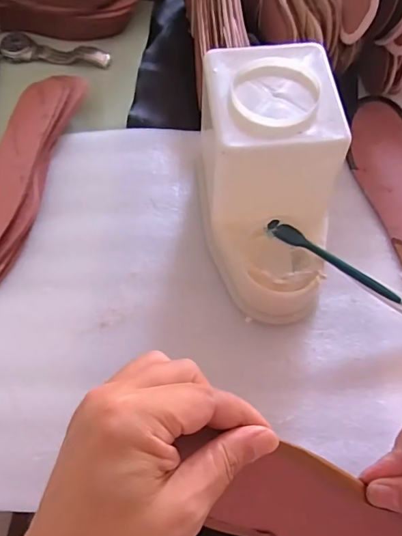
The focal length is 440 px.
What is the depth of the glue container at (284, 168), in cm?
36.4
